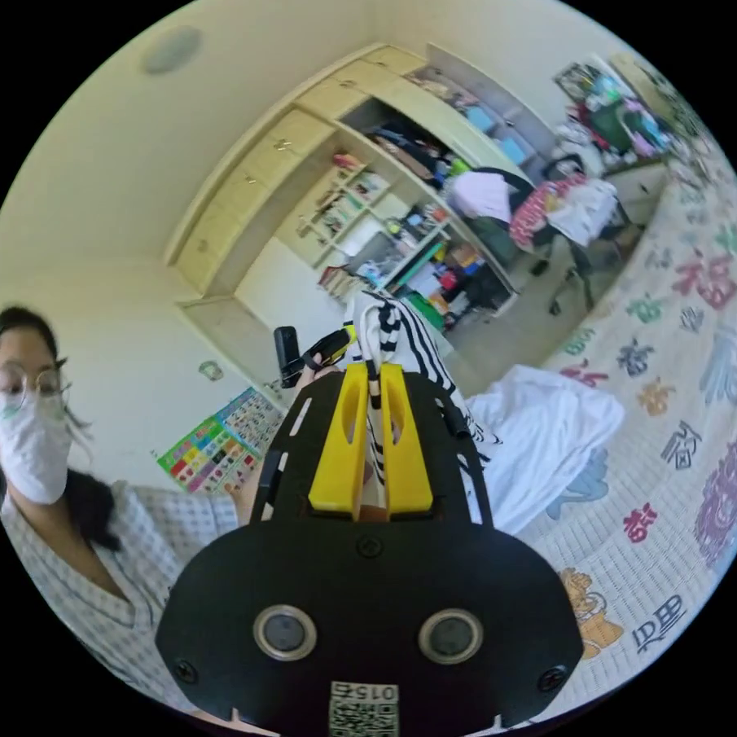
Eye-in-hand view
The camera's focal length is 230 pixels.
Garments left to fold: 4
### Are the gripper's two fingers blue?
No, they are yellow.

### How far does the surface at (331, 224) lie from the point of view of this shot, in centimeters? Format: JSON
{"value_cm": 204}

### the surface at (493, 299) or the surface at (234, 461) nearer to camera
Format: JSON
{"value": "surface at (234, 461)"}

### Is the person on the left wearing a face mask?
Yes, the person is wearing a white face mask.

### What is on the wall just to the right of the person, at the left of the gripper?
Colourful educational posters

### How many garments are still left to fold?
There are 4 garments left to fold.

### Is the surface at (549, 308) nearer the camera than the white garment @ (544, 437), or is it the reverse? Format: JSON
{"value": "white garment @ (544, 437)"}

